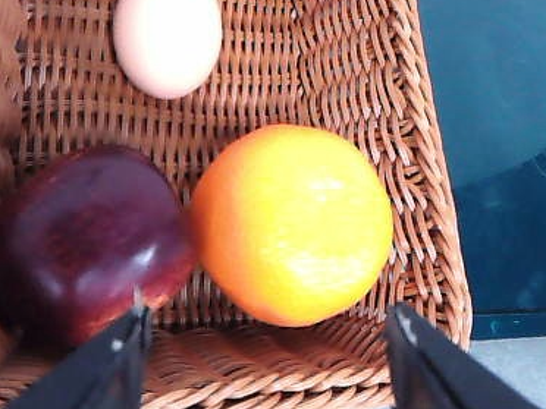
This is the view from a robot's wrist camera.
Q: Work out whether pixel (242, 153) or pixel (533, 178) is the more distant one.
[A] pixel (242, 153) [B] pixel (533, 178)
A: [B]
Q: I need to know which of the dark red fruit @ (87, 242) and the egg @ (169, 30) is farther from the camera.
[A] the dark red fruit [B] the egg
A: [B]
Q: How far off is pixel (34, 186) from whoever took this picture?
[A] 34.4 cm [B] 21.0 cm
A: [B]
